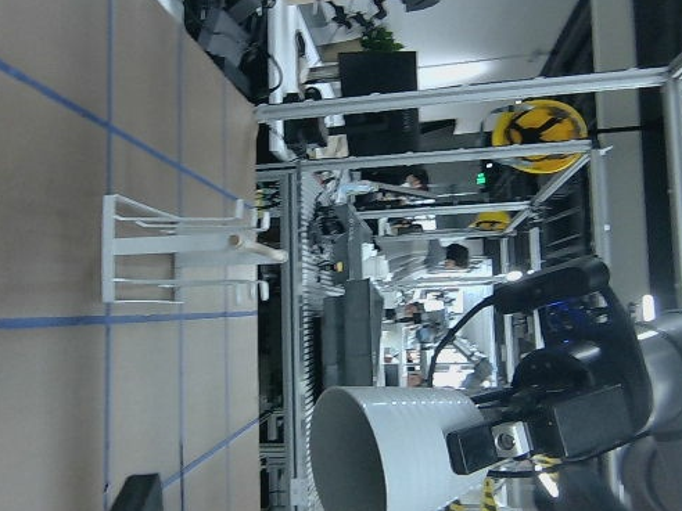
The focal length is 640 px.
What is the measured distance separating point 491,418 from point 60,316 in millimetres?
483

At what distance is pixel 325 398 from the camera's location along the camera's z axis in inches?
14.39

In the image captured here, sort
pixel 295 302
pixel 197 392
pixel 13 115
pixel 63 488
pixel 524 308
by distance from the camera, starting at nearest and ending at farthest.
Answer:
pixel 524 308, pixel 13 115, pixel 63 488, pixel 197 392, pixel 295 302

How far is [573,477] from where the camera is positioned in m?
0.141

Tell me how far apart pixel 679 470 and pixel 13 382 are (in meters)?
0.563

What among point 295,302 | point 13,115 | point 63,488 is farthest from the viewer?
point 295,302

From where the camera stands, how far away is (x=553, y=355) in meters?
0.403

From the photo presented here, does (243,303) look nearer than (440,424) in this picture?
No

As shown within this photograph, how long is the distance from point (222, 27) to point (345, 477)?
1.085m

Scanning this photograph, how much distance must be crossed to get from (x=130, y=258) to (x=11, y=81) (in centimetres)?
29.6

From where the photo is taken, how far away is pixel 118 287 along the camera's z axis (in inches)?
31.57

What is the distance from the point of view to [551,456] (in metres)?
0.334

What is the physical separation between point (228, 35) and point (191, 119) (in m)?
0.298

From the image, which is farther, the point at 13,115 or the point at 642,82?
the point at 642,82

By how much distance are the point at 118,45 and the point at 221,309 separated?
1.776ft

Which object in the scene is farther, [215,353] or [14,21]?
[215,353]

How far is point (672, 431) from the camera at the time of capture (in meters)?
0.484

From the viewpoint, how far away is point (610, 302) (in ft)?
1.390

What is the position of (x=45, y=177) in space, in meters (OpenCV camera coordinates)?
(-0.306, -0.080, 0.651)

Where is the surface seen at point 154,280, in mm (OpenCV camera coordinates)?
(-269, 36, 914)

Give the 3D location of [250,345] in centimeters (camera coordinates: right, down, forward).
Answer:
(-20.0, 19.8, 140.6)

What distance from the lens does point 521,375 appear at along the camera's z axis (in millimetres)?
414

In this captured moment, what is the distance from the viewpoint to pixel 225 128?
4.196ft
